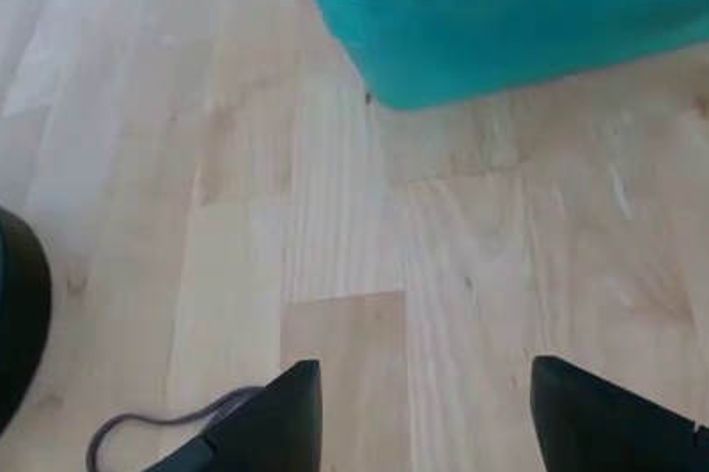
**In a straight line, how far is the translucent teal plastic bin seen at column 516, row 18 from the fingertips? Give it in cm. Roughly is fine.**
It measures 14 centimeters.

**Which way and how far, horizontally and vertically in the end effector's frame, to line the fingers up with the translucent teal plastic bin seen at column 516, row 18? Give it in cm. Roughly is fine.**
You'd move 4 centimeters to the right and 7 centimeters up.

